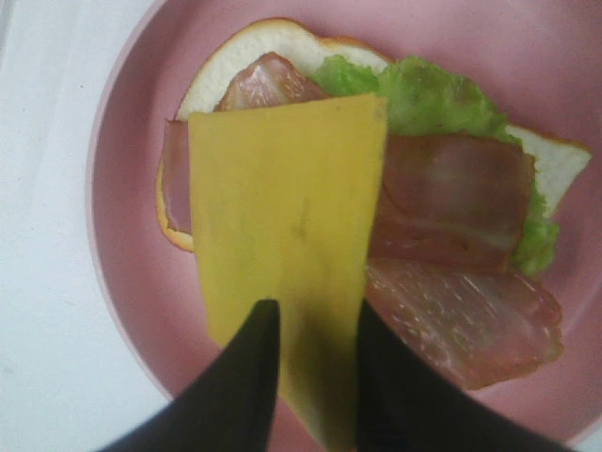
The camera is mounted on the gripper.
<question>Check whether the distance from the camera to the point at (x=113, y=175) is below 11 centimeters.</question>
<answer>Nope.</answer>
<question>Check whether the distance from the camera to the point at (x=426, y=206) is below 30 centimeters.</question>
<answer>Yep.</answer>
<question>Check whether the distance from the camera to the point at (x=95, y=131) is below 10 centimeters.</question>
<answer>Nope.</answer>
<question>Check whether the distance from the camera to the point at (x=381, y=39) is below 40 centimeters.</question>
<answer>Yep.</answer>
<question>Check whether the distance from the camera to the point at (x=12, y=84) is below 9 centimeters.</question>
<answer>Nope.</answer>
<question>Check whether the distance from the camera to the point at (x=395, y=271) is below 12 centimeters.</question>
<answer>Nope.</answer>
